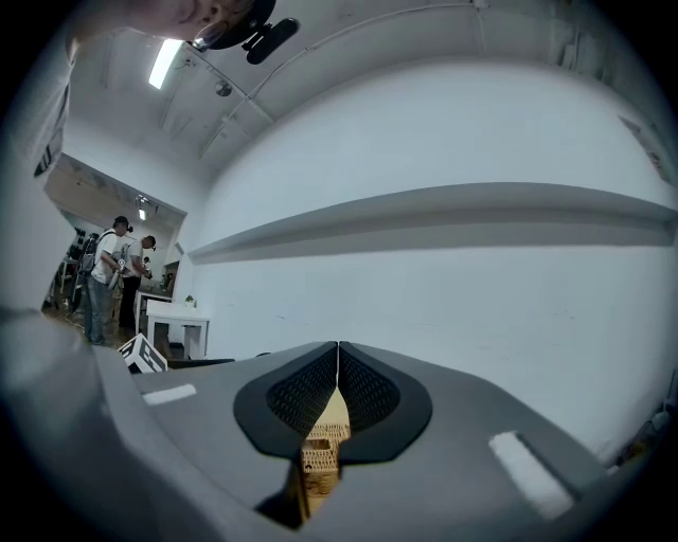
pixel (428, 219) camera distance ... 0.584 m
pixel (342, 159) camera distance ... 0.674 m
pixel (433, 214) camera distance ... 0.576 m
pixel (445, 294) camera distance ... 0.493 m
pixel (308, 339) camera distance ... 0.698 m
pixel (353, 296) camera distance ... 0.654 m
